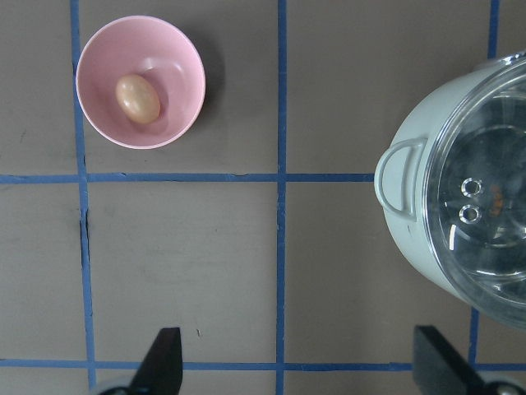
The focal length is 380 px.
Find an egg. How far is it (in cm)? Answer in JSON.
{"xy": [137, 99], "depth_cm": 41.2}
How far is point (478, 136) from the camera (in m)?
0.400
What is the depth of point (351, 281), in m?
0.464
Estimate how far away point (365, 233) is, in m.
0.457
